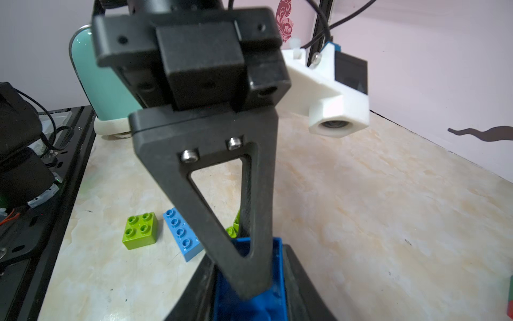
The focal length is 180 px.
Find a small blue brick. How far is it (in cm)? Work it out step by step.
Position in the image: (186, 239)
Edge pixels: (171, 209), (195, 255)
Size in the image = √((195 - 171)² + (255 - 209)²) = 52 px
Actual size ≈ 6.4 cm
Depth = focal length × actual size / size in the image = 180 × 6.4 / 52 = 22.2 cm
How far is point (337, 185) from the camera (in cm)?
31.3
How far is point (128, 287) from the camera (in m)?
0.194
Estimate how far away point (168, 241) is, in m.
0.232
